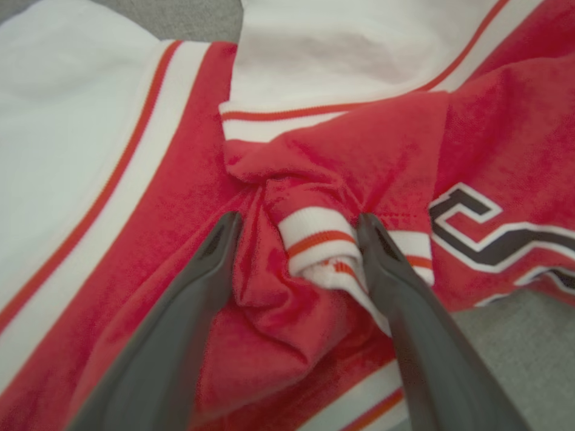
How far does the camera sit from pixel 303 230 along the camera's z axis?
97 millimetres

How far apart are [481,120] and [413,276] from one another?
0.211ft

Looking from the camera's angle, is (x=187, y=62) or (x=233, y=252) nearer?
(x=233, y=252)

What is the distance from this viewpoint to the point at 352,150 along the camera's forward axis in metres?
0.10

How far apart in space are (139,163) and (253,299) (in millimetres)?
67

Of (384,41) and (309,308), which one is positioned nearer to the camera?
(309,308)

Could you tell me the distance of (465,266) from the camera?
0.341 ft

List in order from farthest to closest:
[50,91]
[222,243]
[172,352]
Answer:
[50,91], [222,243], [172,352]

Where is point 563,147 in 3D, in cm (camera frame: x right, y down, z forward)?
(8.9, -2.2, 9.0)

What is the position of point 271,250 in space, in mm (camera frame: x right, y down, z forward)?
(-5, 12, 98)

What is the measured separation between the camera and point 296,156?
0.10 metres

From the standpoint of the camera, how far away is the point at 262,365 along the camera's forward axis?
0.09 meters

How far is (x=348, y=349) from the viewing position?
101 mm

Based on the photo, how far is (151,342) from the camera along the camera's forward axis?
0.205 feet

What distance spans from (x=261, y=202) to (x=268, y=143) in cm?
2.1

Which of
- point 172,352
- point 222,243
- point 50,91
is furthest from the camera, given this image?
point 50,91

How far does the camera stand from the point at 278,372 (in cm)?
8.8

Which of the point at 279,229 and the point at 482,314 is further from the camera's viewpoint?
the point at 482,314

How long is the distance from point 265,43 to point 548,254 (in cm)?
12.7

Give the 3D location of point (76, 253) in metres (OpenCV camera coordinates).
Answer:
(-0.071, 0.013, 0.099)

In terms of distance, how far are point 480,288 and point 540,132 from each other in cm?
5.6

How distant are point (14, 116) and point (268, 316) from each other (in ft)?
0.40

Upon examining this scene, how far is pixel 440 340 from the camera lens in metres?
0.06
